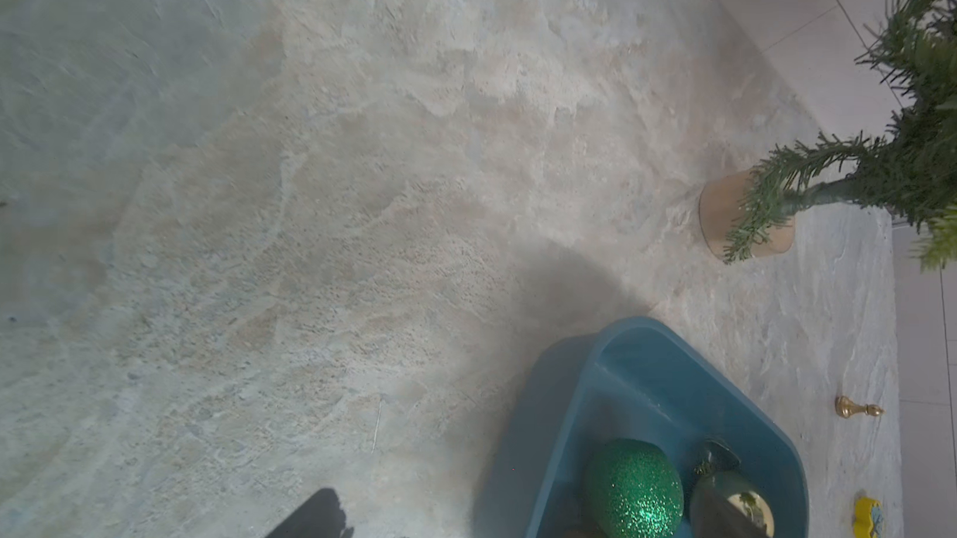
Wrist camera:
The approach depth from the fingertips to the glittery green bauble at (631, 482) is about 8.6 centimeters.
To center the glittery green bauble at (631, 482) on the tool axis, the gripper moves 6.3 centimeters right and 10.9 centimeters down.
